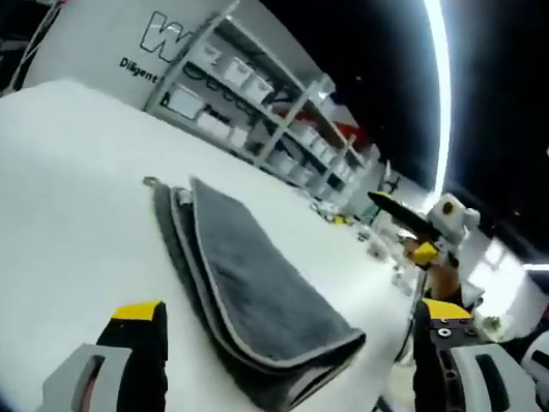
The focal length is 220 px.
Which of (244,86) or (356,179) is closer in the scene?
(244,86)

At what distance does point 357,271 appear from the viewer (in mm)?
646

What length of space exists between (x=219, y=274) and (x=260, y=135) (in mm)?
3322

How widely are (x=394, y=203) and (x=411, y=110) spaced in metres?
3.784

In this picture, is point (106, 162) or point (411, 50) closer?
point (106, 162)

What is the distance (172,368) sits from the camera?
0.110 m

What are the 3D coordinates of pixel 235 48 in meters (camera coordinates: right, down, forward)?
(-0.525, -1.996, 2.244)

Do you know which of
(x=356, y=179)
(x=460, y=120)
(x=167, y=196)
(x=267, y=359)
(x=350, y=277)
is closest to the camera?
(x=267, y=359)

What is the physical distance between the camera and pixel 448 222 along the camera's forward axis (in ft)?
0.930

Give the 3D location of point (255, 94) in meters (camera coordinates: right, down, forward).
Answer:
(-0.223, -1.214, 2.192)

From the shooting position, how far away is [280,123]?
2620 millimetres

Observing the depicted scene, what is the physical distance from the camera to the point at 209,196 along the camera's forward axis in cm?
35.8

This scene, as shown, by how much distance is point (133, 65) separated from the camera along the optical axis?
1.674m

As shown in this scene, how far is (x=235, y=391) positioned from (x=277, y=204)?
701 millimetres

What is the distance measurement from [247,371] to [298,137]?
3.110 m

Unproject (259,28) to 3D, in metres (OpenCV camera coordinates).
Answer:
(-0.249, -2.410, 2.275)

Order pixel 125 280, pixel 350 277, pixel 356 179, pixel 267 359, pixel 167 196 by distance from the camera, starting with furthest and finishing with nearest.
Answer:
pixel 356 179 → pixel 350 277 → pixel 167 196 → pixel 125 280 → pixel 267 359

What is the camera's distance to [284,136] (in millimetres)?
3656

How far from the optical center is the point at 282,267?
301 mm

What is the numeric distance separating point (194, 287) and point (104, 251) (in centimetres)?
9.9

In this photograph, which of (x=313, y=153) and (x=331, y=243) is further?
(x=313, y=153)

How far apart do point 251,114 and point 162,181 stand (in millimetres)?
2947

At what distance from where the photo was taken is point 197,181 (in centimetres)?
36.0
